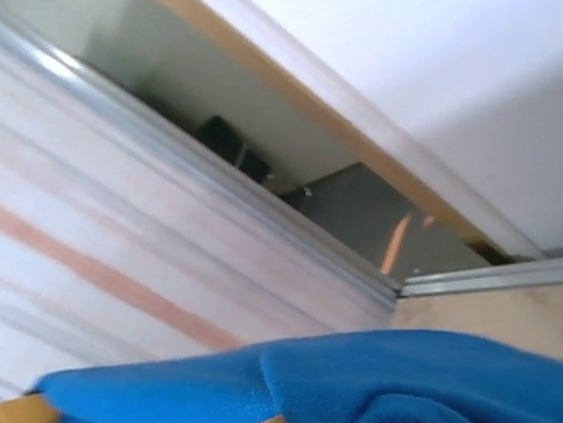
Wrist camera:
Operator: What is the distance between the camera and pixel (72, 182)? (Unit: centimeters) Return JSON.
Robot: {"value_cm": 85.1}
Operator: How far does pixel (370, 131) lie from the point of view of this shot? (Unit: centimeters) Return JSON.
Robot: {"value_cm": 79.5}
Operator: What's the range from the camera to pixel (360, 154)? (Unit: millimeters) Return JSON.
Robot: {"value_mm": 851}
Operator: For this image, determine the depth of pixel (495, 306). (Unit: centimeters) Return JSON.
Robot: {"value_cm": 79.8}
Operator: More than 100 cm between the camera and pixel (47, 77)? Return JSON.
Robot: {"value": false}
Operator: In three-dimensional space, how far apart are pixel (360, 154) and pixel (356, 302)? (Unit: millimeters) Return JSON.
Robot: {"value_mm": 334}
